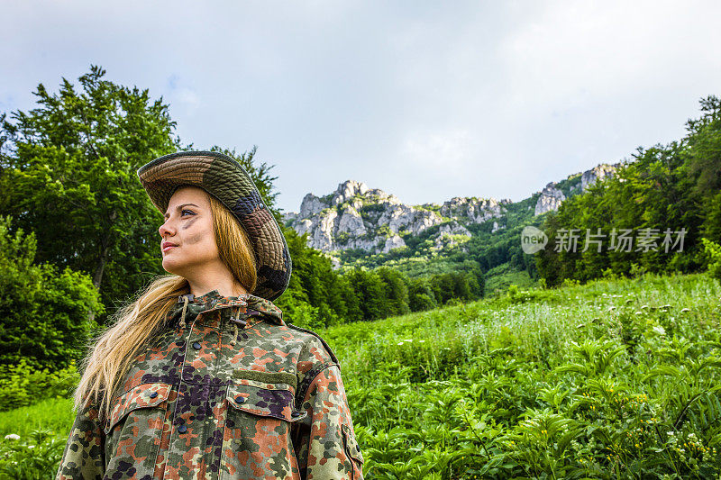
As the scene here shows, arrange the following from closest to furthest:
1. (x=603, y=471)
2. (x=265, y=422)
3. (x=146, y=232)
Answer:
(x=265, y=422) < (x=603, y=471) < (x=146, y=232)

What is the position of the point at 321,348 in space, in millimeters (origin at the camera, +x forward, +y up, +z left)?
(1364, -415, 149)

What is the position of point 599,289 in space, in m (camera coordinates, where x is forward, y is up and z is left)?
(12.83, -1.78, -8.57)

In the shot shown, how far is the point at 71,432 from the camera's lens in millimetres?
1173

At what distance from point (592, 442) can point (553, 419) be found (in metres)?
0.45

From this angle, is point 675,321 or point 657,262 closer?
point 675,321

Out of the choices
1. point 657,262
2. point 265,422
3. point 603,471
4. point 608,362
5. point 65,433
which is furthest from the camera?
point 657,262

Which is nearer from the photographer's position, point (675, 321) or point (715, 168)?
point (675, 321)

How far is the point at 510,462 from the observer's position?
7.65ft

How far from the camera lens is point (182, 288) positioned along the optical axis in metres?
1.58

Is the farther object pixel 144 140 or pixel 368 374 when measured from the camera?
pixel 144 140

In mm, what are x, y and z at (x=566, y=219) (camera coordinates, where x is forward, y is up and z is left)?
(40594, 2349, -23341)

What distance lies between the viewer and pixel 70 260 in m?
14.8

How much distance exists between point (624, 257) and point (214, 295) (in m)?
34.4

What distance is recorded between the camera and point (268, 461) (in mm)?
1041

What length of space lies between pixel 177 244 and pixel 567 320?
710 cm

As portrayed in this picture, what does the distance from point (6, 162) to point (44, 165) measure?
577 cm

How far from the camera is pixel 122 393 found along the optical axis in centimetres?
120

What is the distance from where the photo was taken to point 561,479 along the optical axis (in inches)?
83.3

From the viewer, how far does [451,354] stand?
5863mm

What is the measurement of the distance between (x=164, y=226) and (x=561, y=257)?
41789 mm

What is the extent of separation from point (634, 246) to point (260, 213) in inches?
1318

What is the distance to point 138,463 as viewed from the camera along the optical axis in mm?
1032
